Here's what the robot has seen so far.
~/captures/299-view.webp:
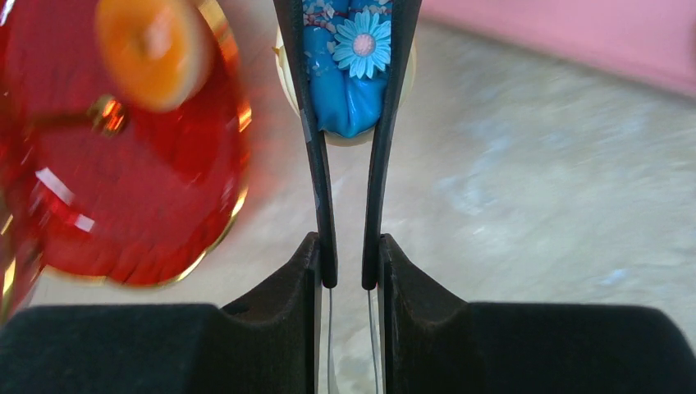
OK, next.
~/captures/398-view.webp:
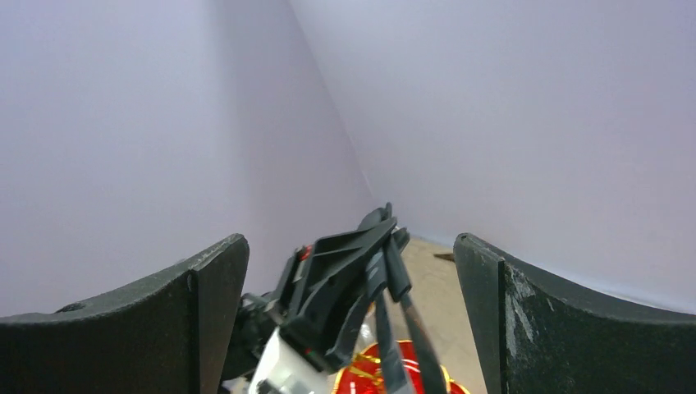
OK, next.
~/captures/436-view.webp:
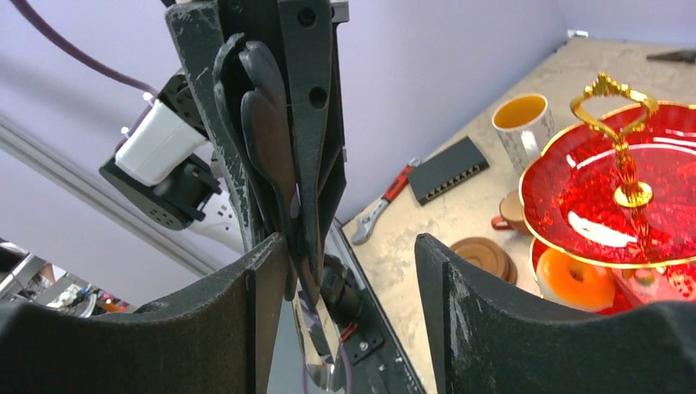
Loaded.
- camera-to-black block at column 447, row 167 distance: 74.4 cm
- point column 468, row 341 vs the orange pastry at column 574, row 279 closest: point column 468, row 341
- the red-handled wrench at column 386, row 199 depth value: 82.0 cm
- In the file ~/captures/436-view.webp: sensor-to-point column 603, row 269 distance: 32.7 cm
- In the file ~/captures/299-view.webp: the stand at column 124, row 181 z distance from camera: 26.2 cm
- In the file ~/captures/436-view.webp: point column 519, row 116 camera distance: 60.8 cm
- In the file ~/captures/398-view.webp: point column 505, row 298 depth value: 10.1 cm
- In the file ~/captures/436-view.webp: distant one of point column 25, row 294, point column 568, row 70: point column 25, row 294
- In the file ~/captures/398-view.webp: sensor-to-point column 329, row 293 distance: 27.4 cm
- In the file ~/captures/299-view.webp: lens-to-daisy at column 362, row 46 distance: 10.1 cm
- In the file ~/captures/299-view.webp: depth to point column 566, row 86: 19.7 cm
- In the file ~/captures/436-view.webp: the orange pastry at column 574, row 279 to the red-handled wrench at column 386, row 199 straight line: 51.5 cm
